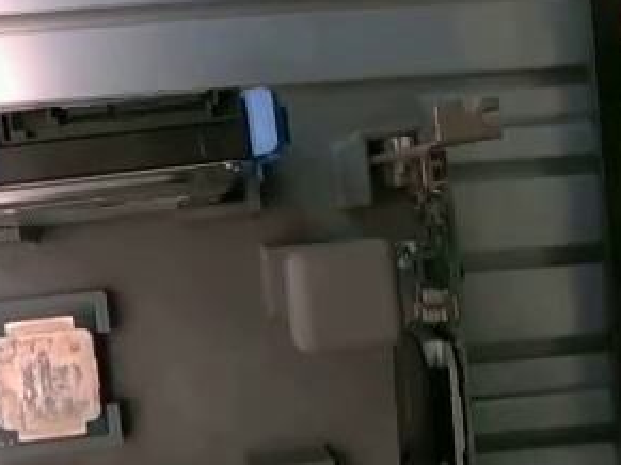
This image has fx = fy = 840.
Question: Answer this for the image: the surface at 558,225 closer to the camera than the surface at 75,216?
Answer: no

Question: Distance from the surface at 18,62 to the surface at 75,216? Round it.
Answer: approximately 10 cm

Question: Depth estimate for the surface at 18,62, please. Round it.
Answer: approximately 35 cm

